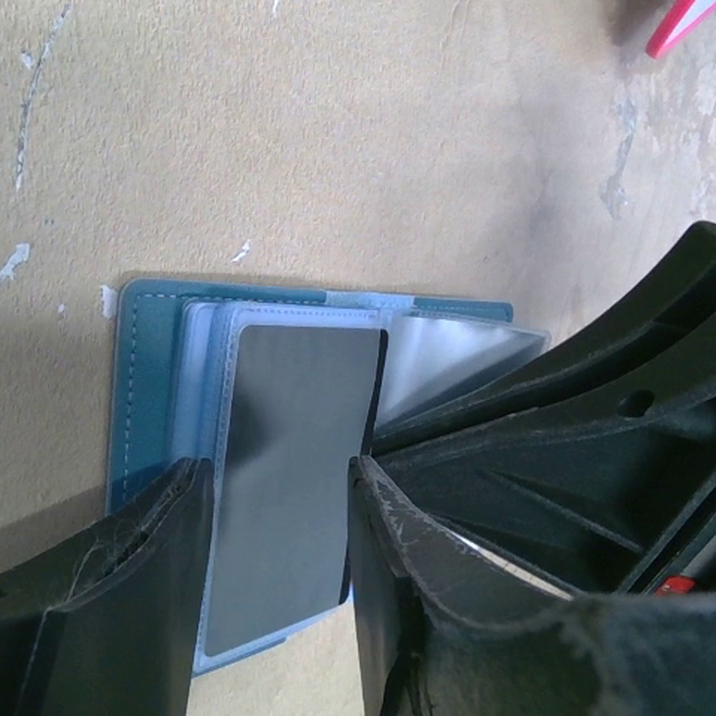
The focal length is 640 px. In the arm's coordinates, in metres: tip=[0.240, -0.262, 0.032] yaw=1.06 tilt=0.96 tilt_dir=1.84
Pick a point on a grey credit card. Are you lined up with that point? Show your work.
Grey credit card: pixel (290, 492)
Where the gripper would land, going straight down: (243, 458)
Gap right in the image ≈ 0.016 m
Gap up in the image ≈ -0.014 m
Image right, in the arm's axes = (cos(yaw), sin(yaw)) = (cos(1.06), sin(1.06)) = (0.489, 0.872)
Image up, in the arm's axes = (-sin(yaw), cos(yaw)) = (-0.872, 0.489)
Move = gap right · image right + gap up · image up = 0.016 · (0.489, 0.872) + (-0.014) · (-0.872, 0.489) = (0.020, 0.007) m
Goal = tip + move = (0.240, -0.262) + (0.020, 0.007) = (0.260, -0.255) m
Length of the move = √(0.020² + 0.007²) = 0.021 m
Lined up (within 0.02 m)? 0.021 ≥ 0.02, so no
